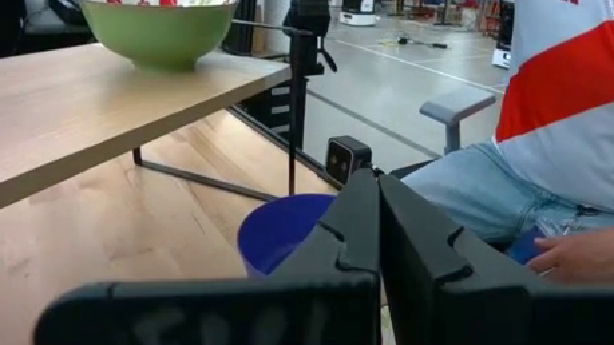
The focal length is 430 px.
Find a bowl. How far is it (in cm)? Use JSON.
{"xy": [161, 27], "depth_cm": 33.0}
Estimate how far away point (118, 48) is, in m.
0.345
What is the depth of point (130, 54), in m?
0.348
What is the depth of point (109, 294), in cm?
3.5
